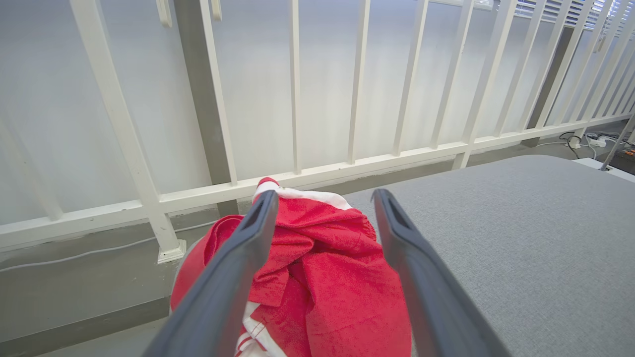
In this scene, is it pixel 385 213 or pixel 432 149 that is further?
pixel 432 149

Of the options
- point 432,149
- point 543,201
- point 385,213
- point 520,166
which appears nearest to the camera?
point 385,213

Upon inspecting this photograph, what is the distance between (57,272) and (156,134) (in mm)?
454

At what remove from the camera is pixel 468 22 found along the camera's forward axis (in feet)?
2.505

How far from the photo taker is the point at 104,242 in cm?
68.4

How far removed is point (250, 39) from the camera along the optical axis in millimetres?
751

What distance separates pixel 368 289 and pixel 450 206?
0.265 meters

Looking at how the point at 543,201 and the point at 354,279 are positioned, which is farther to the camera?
the point at 543,201

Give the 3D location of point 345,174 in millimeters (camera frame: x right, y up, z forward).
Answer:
(97, 9, 826)

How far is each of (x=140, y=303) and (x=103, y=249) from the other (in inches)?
9.79

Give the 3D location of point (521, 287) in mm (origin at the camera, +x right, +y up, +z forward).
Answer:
(238, -128, 273)

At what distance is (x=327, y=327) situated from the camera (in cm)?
19.7

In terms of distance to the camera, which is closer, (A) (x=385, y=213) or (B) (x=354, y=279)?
(A) (x=385, y=213)

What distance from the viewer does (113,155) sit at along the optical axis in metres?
0.752

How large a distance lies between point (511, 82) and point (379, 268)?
1.233 metres

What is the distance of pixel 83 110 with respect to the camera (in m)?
0.667

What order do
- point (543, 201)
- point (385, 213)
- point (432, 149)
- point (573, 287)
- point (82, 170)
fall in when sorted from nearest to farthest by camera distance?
point (385, 213) < point (573, 287) < point (543, 201) < point (82, 170) < point (432, 149)

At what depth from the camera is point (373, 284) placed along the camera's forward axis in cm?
22.4

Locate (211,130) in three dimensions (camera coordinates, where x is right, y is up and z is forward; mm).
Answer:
(-342, 150, 782)

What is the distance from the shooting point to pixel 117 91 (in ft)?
1.597

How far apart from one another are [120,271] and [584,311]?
0.875 meters

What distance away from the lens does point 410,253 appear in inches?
3.02

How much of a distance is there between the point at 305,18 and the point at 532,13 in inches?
35.92
